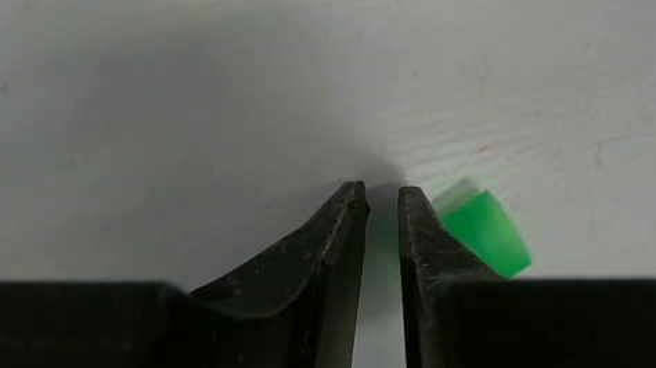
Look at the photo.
Q: Should the end effector go left or right so it's aligned with the green cap?
A: right
Q: Camera-to-green cap range? No need to be exact. Write numbers in words.
A: fifteen centimetres
